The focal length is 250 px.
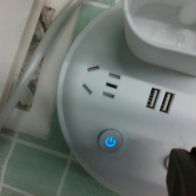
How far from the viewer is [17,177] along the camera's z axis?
0.635 feet

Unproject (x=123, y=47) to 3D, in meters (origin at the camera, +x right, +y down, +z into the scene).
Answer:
(0.015, -0.031, 0.153)

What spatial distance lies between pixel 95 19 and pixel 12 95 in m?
0.072

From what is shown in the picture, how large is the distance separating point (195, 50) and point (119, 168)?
0.088 meters

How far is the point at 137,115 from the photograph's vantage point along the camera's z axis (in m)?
0.154

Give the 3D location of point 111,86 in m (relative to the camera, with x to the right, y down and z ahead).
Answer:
(0.008, -0.007, 0.155)

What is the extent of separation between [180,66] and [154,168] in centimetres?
6.7

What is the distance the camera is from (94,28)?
0.155 metres

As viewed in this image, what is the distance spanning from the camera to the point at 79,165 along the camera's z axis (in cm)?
18.8

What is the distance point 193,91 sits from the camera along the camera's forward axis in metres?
0.150

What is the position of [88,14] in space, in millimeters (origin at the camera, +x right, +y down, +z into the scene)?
(-6, -58, 172)

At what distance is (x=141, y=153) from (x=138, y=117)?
0.022 metres

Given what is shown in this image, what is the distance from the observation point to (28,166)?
19.2 centimetres

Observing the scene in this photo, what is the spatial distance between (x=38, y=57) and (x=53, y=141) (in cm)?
6.6

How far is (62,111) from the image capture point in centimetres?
16.2

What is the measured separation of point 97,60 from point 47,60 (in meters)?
0.047

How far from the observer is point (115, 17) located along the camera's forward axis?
15.3 cm

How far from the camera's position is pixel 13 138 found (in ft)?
0.633
